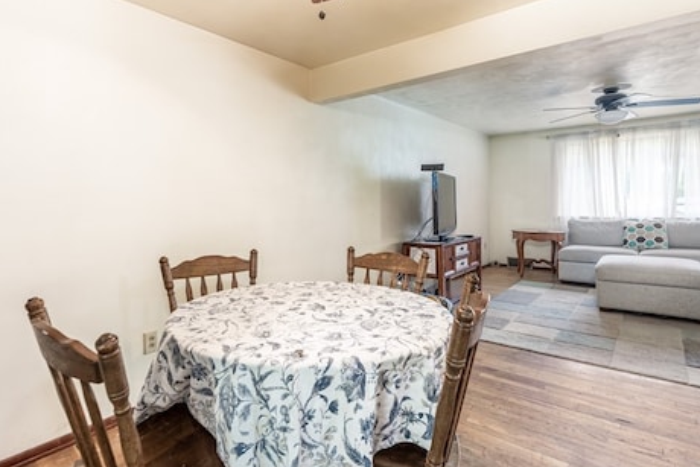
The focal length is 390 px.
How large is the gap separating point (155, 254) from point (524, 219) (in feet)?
19.3

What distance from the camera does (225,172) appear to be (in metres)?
2.41

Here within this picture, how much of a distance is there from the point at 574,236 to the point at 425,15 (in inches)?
177

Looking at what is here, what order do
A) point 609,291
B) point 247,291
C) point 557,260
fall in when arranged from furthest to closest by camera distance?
1. point 557,260
2. point 609,291
3. point 247,291

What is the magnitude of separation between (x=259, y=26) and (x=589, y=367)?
3087 millimetres

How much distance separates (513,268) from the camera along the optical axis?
6424 mm

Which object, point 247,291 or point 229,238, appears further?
point 229,238

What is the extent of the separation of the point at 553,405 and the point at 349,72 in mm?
2460

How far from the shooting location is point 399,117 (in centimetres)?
421

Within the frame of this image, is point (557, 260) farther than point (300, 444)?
Yes

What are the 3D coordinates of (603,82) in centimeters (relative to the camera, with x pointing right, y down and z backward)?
(226, -138, -364)

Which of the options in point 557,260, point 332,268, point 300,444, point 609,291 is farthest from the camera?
point 557,260

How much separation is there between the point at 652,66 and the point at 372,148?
7.43 feet

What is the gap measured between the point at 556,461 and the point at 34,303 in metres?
2.11

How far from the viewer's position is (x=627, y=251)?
5104mm

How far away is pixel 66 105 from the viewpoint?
167 cm

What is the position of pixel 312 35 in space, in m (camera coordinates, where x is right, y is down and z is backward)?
(-0.25, -1.28, -2.39)

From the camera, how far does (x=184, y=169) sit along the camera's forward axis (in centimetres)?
218

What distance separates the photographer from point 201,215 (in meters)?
2.29

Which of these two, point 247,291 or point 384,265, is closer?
point 247,291

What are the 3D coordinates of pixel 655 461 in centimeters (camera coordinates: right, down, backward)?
(131, 97, -192)

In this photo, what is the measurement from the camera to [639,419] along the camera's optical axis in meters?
2.26

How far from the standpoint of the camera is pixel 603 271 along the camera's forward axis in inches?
161
